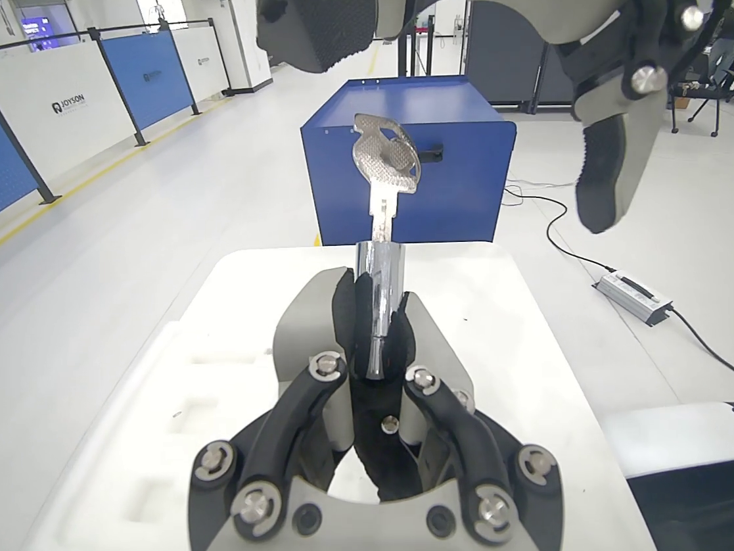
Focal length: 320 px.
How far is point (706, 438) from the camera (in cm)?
56.8
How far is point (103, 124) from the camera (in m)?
3.059
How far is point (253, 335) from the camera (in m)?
0.444
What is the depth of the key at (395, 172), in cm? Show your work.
Real span ≈ 2.3 cm
Opposite edges: (366, 179), (420, 167)
Span in pixels = sqrt((420 - 366)^2 + (179 - 167)^2) = 55 px
Distance = focal length * real span / span in pixels = 320 * 2.3 / 55 = 13.4 cm
